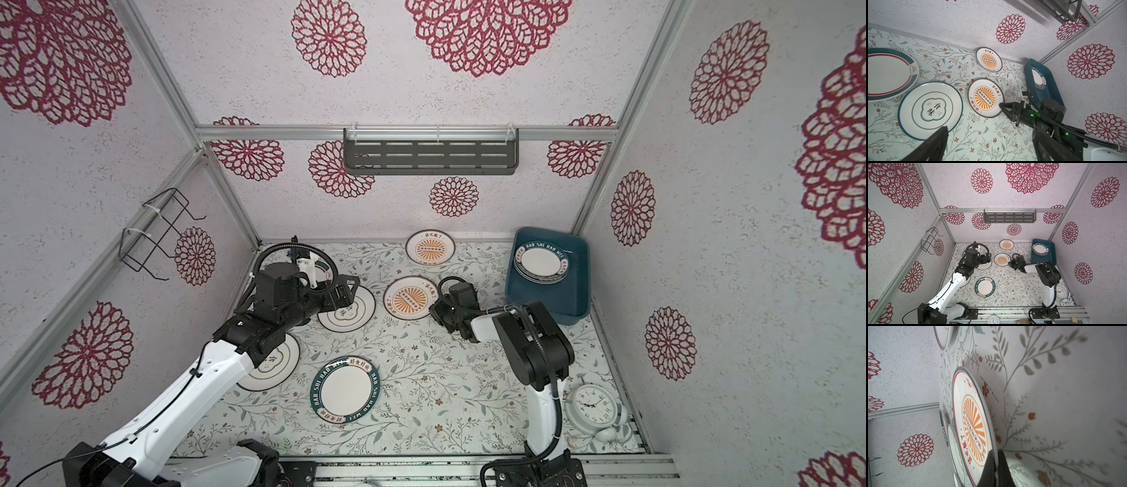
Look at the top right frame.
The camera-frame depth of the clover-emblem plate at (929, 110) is 30 cm.
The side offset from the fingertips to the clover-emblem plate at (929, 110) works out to 19 cm left.
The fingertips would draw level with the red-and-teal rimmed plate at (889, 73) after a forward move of 21 cm.
